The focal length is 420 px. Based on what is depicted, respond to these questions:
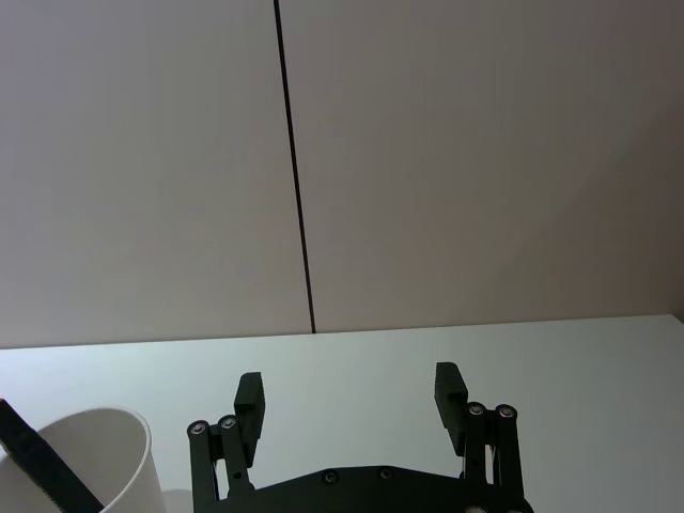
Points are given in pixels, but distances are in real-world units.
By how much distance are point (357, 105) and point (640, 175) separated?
0.287 metres

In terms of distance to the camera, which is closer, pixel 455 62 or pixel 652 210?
pixel 455 62

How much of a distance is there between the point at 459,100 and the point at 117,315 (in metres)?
0.450

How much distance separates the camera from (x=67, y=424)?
269mm

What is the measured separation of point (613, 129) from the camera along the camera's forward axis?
38.9 cm

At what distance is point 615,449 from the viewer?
1.179ft

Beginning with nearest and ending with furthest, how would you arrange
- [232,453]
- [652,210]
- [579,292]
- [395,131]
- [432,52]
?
1. [232,453]
2. [432,52]
3. [395,131]
4. [652,210]
5. [579,292]

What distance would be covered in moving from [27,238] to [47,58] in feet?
0.647

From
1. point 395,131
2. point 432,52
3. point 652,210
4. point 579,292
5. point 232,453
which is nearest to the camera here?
point 232,453

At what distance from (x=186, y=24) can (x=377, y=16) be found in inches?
6.38

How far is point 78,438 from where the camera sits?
0.274m

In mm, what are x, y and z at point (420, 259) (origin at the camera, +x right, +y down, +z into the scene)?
(88, 2, 461)

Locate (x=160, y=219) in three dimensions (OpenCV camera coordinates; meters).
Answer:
(-0.189, -0.039, 0.443)

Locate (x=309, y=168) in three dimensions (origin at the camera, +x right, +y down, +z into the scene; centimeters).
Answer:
(-3.0, -8.7, 41.4)

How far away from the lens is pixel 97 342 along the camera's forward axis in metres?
0.524

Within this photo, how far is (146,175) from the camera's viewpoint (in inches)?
16.54

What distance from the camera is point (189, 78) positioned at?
1.232ft

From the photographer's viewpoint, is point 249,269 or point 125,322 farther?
point 125,322

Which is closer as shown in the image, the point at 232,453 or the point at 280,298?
the point at 232,453

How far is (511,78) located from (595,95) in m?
0.080

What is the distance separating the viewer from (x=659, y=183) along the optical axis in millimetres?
413

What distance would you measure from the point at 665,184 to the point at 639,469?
26.8 cm

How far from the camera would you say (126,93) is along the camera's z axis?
382 mm
